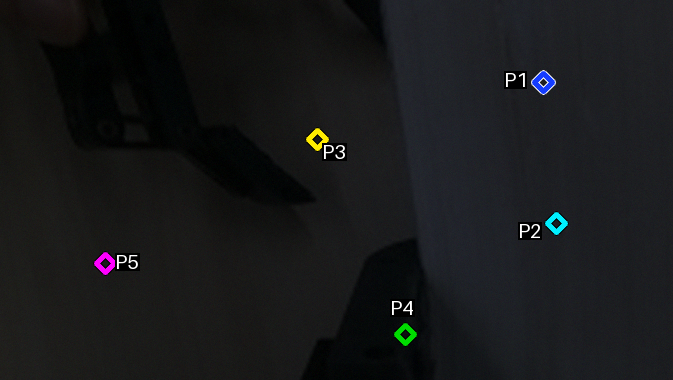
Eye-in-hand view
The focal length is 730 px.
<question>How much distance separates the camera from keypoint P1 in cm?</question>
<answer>7.8</answer>
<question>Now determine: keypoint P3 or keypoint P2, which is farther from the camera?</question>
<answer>keypoint P3</answer>
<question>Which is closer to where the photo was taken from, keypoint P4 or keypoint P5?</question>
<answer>keypoint P4</answer>
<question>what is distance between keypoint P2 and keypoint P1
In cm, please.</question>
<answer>1.6</answer>
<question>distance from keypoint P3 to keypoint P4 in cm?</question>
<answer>20.9</answer>
